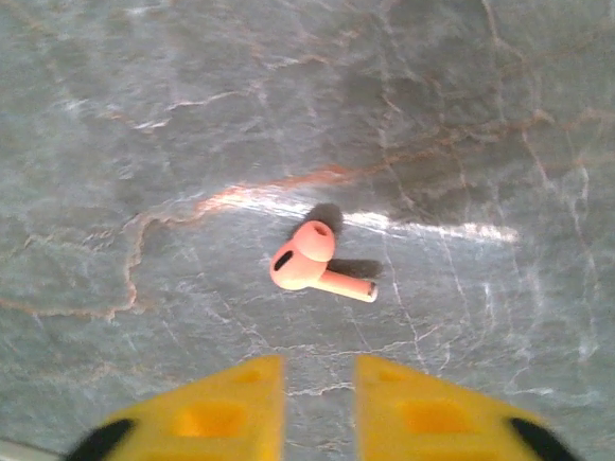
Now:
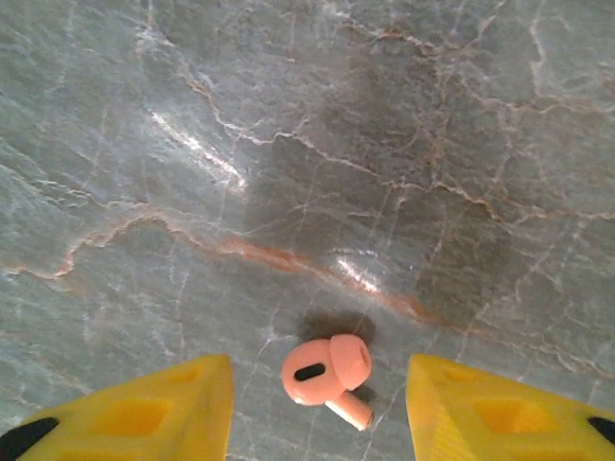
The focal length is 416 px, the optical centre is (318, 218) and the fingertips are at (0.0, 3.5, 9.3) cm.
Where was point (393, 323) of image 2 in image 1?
[333, 194]
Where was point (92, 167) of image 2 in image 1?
[101, 210]
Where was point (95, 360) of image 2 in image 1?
[193, 356]
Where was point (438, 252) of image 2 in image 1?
[315, 116]
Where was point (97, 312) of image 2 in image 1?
[168, 315]
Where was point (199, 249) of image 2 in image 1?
[186, 224]
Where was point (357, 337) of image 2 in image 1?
[313, 221]
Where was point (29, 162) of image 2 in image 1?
[74, 231]
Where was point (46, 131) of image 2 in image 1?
[69, 205]
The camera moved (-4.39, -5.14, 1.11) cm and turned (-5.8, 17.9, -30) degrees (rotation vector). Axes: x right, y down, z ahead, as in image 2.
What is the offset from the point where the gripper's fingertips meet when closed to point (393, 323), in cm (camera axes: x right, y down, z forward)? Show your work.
In image 1: (333, 194)
Lens distortion: small
With the camera's turn undone = (333, 194) rotated by (5.8, -17.9, 30) degrees = (228, 128)
Disparity in y = 128 - 323 = -195 px
Pixels from centre = 128 - 218 = -90 px
Depth = (focal length · move down - pixels from centre · move ahead) / disparity = (416 · (-5.14) - (-90) · 1.11) / (-195) = (-2138.24 - (-99.9)) / (-195) = -2038.34 / (-195) = 10.5 cm
Right of the camera = (x - centre x) · depth / focal length = (393 - 318) · 10.5 / 416 = 1.9 cm
Down from the camera = (y - centre y) · depth / focal length = (323 - 218) · 10.5 / 416 = 2.7 cm
Offset = (right, down, depth) - fingertips = (1.9, 2.7, 10.5) - (0.0, 3.5, 9.3) = (1.9, -0.8, 1.2) cm
Between the fingers? maybe
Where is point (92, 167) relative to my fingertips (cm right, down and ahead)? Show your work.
In image 1: (101, 210)
Lens distortion: small
With the camera's turn undone = (101, 210) rotated by (5.8, -17.9, 30) degrees = (-47, -16)
Disparity in y = -16 - 167 = -183 px
Pixels from centre = -16 - 218 = -234 px
Depth = (focal length · move down - pixels from centre · move ahead) / disparity = (416 · (-5.14) - (-234) · 1.11) / (-183) = (-2138.24 - (-259.74)) / (-183) = -1878.5 / (-183) = 10.3 cm
Right of the camera = (x - centre x) · depth / focal length = (92 - 318) · 10.3 / 416 = -5.6 cm
Down from the camera = (y - centre y) · depth / focal length = (167 - 218) · 10.3 / 416 = -1.3 cm
Offset = (right, down, depth) - fingertips = (-5.6, -1.3, 10.3) - (0.0, 3.5, 9.3) = (-5.6, -4.8, 1.0) cm
Between the fingers? no
